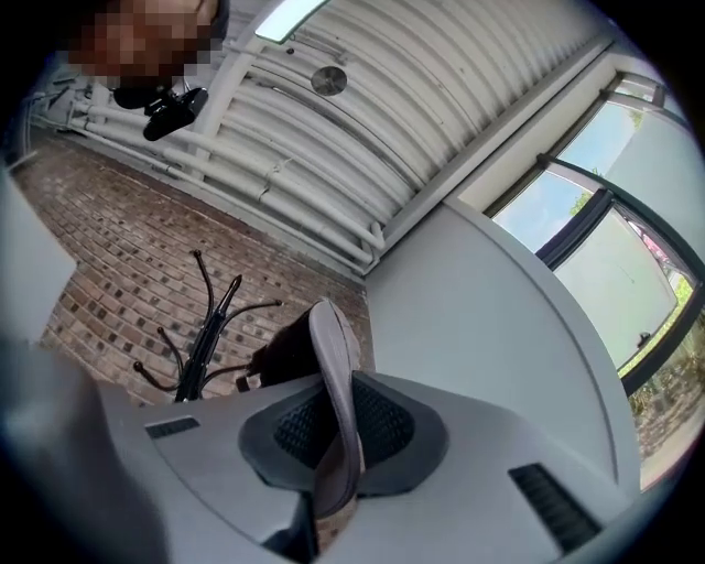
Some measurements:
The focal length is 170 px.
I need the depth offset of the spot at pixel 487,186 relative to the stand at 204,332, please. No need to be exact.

0.8 m

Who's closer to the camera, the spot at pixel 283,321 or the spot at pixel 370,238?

the spot at pixel 283,321

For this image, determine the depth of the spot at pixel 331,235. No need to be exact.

1.3 m

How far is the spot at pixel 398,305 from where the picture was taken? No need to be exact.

1.3 m

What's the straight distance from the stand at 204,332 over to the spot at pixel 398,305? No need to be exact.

1.2 m

